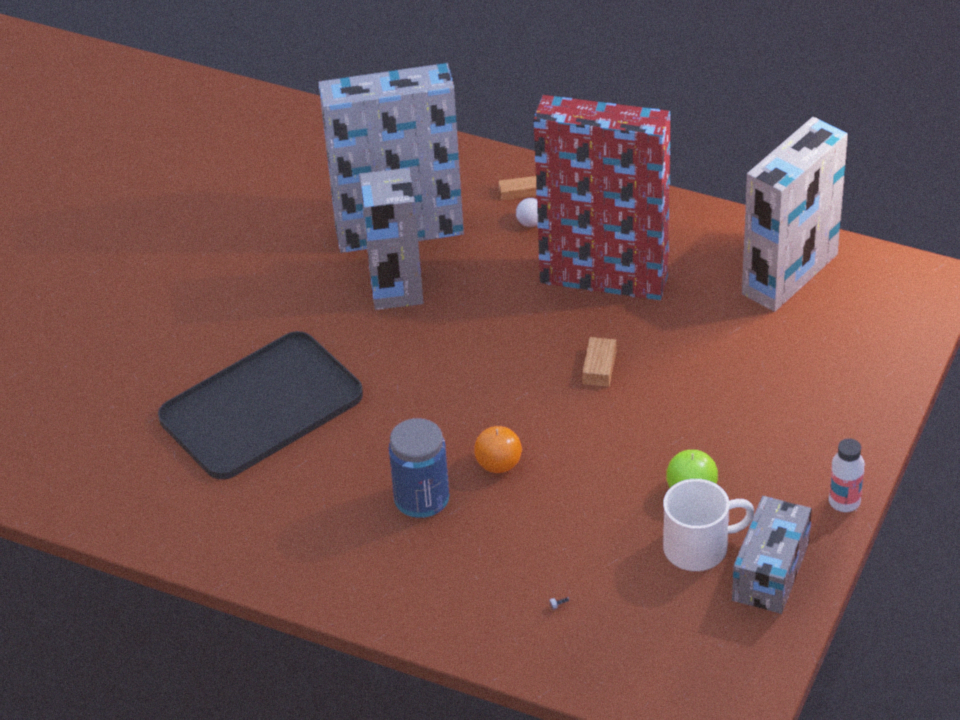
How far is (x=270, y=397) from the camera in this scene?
3464 mm

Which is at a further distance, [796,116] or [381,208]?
[796,116]

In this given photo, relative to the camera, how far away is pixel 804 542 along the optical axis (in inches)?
125.80

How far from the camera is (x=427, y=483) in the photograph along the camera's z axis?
3.244 meters

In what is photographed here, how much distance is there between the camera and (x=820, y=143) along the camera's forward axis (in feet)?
11.293

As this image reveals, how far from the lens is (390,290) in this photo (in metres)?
3.559

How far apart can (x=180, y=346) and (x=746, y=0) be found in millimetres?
2278

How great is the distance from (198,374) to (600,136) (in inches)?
26.34

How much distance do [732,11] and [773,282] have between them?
79.30 inches

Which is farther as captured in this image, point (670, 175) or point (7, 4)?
point (7, 4)

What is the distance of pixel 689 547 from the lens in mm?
3181

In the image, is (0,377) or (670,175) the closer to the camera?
(0,377)

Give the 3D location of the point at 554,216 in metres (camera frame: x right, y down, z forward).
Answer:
(0.106, -0.205, 3.504)

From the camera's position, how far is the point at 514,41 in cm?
536.4

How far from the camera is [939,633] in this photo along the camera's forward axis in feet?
13.706

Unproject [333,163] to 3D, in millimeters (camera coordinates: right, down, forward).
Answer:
(-212, -284, 3547)

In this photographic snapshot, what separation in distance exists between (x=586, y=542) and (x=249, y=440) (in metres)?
0.503
